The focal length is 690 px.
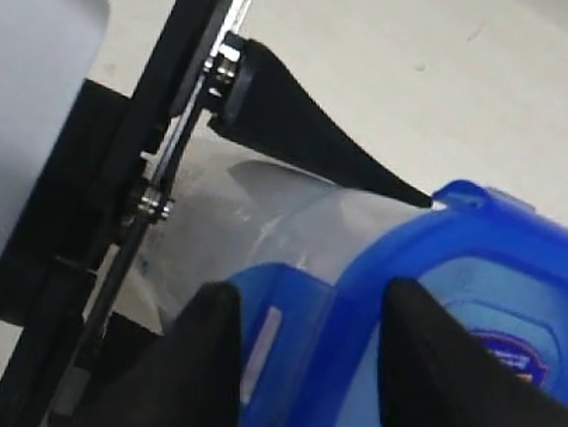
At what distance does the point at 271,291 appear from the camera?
125 millimetres

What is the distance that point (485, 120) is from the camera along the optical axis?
29.2 centimetres

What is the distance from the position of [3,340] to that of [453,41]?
23.0 cm

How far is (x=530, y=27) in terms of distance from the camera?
29.3 centimetres

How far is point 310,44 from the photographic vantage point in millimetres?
299

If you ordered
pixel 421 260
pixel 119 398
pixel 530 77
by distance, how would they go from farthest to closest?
1. pixel 530 77
2. pixel 421 260
3. pixel 119 398

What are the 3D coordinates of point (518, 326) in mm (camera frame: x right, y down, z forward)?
(42, 20, 127)

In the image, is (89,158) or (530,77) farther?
(530,77)

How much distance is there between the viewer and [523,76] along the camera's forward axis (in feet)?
0.96

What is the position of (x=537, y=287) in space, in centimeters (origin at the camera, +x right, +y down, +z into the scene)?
(4.6, 1.3, 12.6)

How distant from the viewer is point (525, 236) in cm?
12.2

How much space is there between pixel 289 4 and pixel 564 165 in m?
0.14

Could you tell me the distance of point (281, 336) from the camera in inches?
4.77

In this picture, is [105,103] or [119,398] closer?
[119,398]

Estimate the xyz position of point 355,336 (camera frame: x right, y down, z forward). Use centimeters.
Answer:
(1.2, 2.0, 11.4)

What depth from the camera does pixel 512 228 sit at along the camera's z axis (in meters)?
0.12

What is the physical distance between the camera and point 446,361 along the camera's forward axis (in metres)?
0.09

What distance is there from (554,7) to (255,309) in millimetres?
232

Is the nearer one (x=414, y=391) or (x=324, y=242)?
(x=414, y=391)

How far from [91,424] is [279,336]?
51 mm

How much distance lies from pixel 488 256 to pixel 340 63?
19.1 centimetres

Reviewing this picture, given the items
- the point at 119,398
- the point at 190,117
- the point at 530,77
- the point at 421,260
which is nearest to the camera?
the point at 119,398
